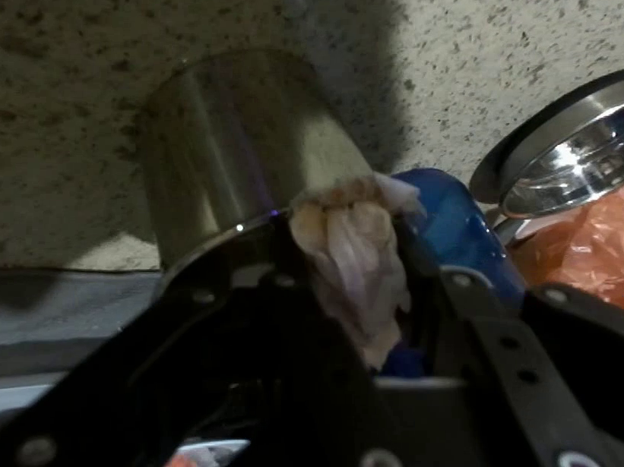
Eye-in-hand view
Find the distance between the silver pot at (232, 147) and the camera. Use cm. It's about 18.3 cm away.
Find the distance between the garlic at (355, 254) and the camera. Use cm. It's about 14.7 cm away.
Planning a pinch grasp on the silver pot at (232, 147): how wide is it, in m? About 0.076 m across.
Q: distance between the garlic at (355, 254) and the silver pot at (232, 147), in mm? roughly 58 mm
